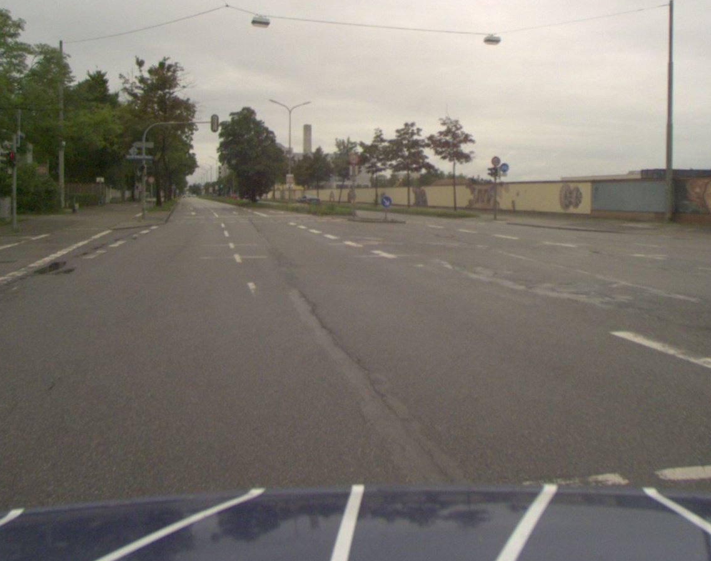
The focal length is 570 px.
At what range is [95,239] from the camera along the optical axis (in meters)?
20.3

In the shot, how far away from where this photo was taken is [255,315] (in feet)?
26.0

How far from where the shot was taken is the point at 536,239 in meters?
19.2

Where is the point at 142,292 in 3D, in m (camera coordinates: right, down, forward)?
(-3.56, 0.16, 9.65)

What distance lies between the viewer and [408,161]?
151 ft

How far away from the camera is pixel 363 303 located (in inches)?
334

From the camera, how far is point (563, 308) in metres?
7.75

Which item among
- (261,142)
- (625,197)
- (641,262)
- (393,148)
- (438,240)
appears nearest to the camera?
(641,262)

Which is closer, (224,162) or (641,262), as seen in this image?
(641,262)

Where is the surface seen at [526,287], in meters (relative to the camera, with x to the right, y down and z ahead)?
(2.81, 0.08, 9.40)

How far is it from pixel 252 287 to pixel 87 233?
1634cm

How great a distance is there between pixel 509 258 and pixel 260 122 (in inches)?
2106

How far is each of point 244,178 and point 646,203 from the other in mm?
43050

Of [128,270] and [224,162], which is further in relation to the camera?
[224,162]

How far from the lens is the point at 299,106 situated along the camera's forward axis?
52811mm

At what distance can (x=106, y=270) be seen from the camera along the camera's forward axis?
12444 mm

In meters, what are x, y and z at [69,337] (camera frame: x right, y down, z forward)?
(-3.33, 0.63, 6.81)

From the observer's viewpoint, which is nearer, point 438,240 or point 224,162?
point 438,240

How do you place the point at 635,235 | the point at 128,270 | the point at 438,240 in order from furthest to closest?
the point at 635,235
the point at 438,240
the point at 128,270

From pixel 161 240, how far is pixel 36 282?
8.83 meters

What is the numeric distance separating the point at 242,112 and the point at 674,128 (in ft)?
149

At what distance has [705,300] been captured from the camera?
27.2 feet

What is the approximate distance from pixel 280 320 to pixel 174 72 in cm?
4832
